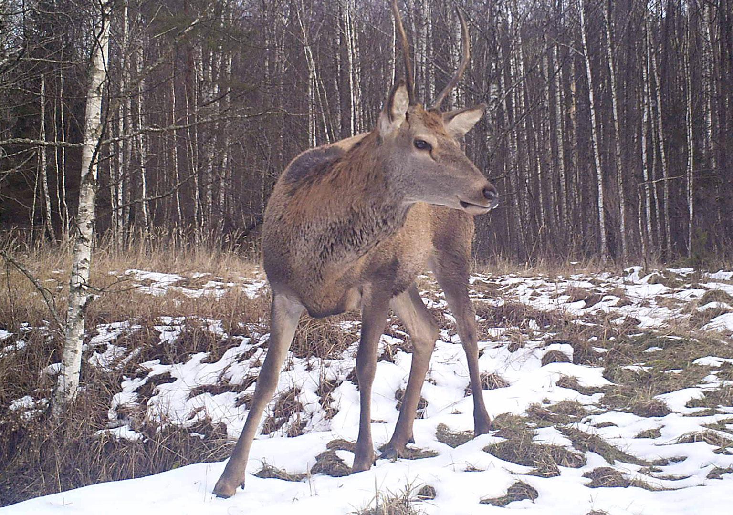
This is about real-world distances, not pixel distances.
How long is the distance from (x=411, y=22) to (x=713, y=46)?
283 inches

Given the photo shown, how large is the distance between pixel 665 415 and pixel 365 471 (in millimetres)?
2031

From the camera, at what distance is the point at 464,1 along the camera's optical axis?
617 inches

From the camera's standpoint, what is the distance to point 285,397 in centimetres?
470

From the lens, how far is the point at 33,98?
20.2ft

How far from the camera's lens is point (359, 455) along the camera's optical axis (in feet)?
11.0

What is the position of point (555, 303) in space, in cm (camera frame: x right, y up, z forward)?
(212, -52, 700)

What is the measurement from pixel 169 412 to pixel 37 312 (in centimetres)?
206

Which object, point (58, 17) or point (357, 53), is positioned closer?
point (58, 17)

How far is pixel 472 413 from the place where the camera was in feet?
14.3

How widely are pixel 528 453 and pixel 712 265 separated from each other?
7443 millimetres

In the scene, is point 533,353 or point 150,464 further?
point 533,353

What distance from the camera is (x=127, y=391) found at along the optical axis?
499cm

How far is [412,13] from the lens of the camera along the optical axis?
1351 cm

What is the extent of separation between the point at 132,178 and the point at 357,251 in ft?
48.6

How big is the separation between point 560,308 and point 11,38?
5.82 meters

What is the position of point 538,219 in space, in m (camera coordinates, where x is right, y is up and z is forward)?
(5.43, 1.20, 19.77)

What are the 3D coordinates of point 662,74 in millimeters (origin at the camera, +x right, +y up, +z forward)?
(8507, 5258, 17938)

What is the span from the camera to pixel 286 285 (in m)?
3.35

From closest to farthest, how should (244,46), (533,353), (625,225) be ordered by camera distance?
(533,353), (244,46), (625,225)

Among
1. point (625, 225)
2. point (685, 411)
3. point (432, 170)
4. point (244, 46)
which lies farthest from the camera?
point (625, 225)

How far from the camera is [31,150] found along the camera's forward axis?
5.09 m
